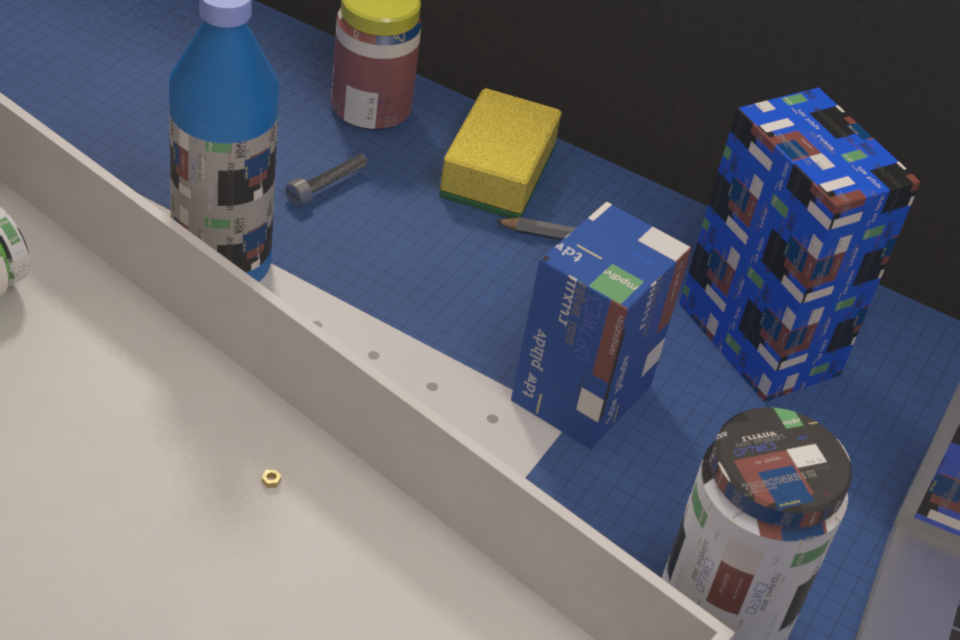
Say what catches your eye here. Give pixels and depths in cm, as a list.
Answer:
- bottle [225, 138]: 93.6 cm
- box [598, 323]: 90.1 cm

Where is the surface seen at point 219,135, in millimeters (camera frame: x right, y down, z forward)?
(-155, -110, 934)

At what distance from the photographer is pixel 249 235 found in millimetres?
997

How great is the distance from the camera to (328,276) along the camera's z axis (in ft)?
3.438

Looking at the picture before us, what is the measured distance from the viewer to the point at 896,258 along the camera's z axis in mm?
1214

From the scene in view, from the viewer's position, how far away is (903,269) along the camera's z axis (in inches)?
47.90

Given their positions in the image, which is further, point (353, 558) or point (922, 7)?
point (922, 7)

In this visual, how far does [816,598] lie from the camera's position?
90.5 cm

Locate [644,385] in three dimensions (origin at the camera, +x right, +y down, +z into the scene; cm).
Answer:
(10.5, 4.2, 99.6)

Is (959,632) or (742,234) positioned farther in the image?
(742,234)

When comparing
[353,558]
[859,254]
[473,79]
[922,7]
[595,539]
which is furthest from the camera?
[473,79]

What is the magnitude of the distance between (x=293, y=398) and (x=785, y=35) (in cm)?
47.1

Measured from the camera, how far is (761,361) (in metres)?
1.004

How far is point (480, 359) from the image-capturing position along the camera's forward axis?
1.010 meters

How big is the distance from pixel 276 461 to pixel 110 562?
117mm

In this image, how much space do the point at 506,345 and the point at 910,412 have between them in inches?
10.56

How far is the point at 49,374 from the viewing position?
0.950 m

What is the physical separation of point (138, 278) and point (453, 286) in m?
0.208
